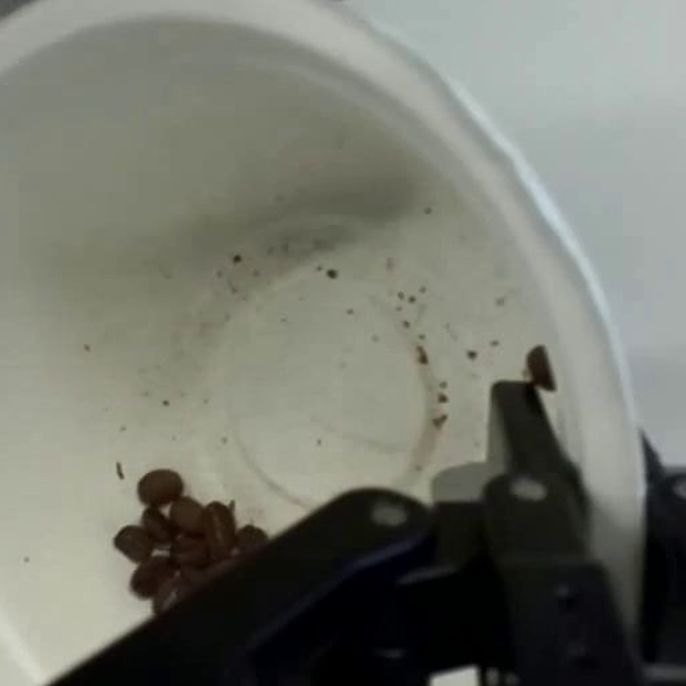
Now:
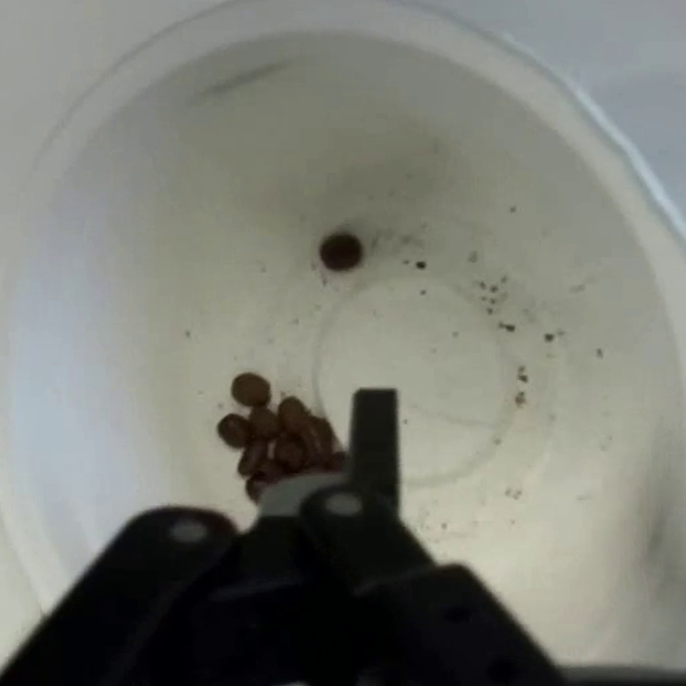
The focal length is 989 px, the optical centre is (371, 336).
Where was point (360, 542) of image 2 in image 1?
on the gripper
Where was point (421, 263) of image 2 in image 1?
moved
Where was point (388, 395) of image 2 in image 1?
moved
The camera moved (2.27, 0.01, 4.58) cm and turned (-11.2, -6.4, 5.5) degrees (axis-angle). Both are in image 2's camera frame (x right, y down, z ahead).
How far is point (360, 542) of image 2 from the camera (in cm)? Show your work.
Match in image 1: it moves with the camera, so can't triangulate
Estimated depth ≈ 11.5 cm
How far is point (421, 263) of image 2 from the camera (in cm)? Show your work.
Match in image 1: it moved, so can't triangulate
Estimated depth ≈ 20.3 cm
